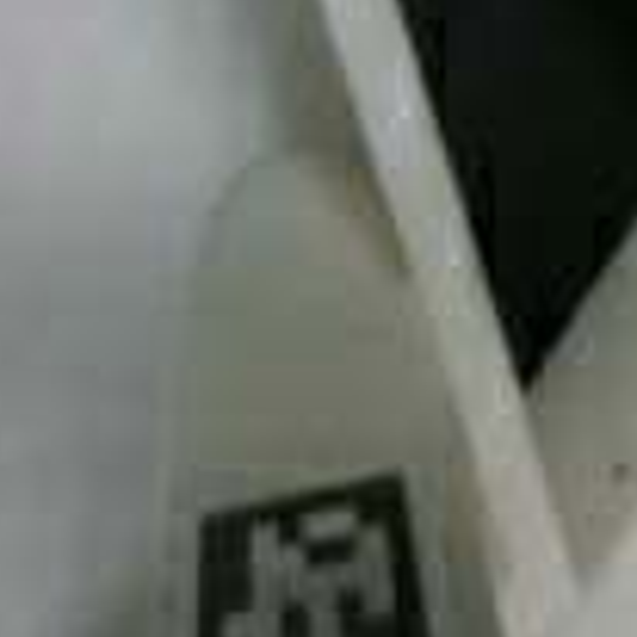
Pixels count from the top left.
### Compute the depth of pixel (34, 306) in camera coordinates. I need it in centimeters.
About 14.6 cm.

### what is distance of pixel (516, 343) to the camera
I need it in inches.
About 5.9 in.

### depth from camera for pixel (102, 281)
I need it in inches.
About 5.7 in from the camera.

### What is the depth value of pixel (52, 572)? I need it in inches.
Roughly 6.2 in.

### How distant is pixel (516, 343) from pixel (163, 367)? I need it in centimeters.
5.4 cm

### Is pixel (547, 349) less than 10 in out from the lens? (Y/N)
Y.

